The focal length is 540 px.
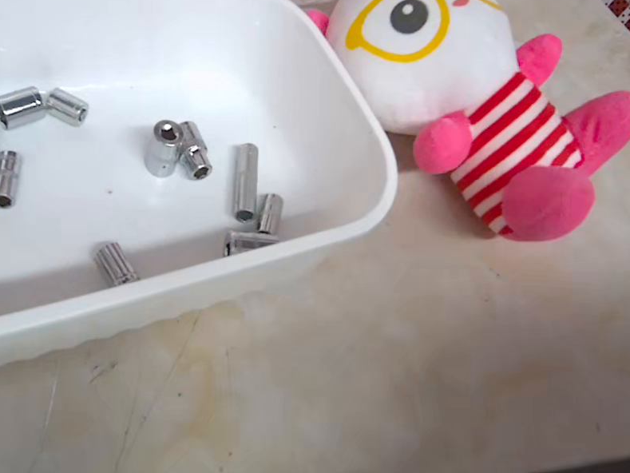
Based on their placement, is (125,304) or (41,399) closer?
(125,304)

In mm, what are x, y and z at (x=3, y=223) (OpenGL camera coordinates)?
(-147, 6, -233)

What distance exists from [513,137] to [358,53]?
99mm

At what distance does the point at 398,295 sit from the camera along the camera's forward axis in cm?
31.7

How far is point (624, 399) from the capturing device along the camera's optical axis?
0.348 m

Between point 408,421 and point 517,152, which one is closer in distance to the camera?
point 408,421

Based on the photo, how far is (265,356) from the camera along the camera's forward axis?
10.35 inches

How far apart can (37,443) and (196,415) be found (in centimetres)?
6.6

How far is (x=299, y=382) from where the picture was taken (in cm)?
26.4

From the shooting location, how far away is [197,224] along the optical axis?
28.0 centimetres

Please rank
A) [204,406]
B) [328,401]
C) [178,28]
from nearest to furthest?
[204,406] < [328,401] < [178,28]

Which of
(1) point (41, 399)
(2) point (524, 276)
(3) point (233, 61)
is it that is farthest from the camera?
(2) point (524, 276)

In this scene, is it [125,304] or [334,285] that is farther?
[334,285]

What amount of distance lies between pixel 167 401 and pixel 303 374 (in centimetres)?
6.8

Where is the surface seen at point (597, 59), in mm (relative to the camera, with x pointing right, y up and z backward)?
(267, 163, -572)

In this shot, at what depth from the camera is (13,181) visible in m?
0.239

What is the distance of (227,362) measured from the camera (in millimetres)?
253

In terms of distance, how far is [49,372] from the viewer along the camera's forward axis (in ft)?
0.705

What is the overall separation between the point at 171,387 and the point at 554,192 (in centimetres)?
21.8

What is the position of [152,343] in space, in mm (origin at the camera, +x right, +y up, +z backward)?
(-76, -46, -241)

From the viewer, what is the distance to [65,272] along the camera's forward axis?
0.774ft

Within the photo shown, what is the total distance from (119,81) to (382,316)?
19.5 centimetres

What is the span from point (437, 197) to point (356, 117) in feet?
0.363
